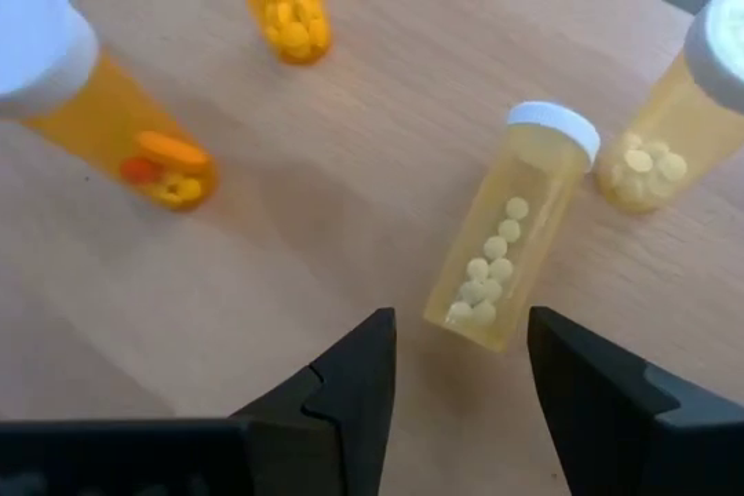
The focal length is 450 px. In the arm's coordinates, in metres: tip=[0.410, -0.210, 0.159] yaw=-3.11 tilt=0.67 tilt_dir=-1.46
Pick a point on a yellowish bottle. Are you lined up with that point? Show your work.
Yellowish bottle: at (476, 307)
Going straight down, the gripper lands at: (469, 324)
Gap right in the picture ≈ 0.002 m
Gap up in the picture ≈ 0.004 m
Picture right, in the arm's axes = (cos(yaw), sin(yaw)) = (cos(-3.11), sin(-3.11)) = (-1.000, -0.032)
Picture up, in the arm's axes = (-sin(yaw), cos(yaw)) = (0.032, -1.000)
Move = gap right * picture right + gap up * picture up = 0.002 * (-1.000, -0.032) + 0.004 * (0.032, -1.000) = (-0.002, -0.004) m
Target = tip + move = (0.410, -0.210) + (-0.002, -0.004) = (0.408, -0.214) m
Distance to move = sqrt((-0.002)^2 + (-0.004)^2) = 0.004 m
Lined up (within 0.02 m)? 0.004 < 0.02, so yes
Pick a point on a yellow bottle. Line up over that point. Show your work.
Yellow bottle: at (295, 21)
Going straight down, the gripper lands at: (469, 324)
Gap right in the picture ≈ -0.052 m
Gap up in the picture ≈ 0.095 m
Picture right, in the arm's axes = (cos(yaw), sin(yaw)) = (cos(-3.11), sin(-3.11)) = (-1.000, -0.032)
Picture up, in the arm's axes = (-sin(yaw), cos(yaw)) = (0.032, -1.000)
Move = gap right * picture right + gap up * picture up = -0.052 * (-1.000, -0.032) + 0.095 * (0.032, -1.000) = (0.055, -0.093) m
Target = tip + move = (0.410, -0.210) + (0.055, -0.093) = (0.465, -0.303) m
Distance to move = sqrt(0.055^2 + (-0.093)^2) = 0.108 m
Lined up already (within 0.02 m)? 0.108 >= 0.02, so no
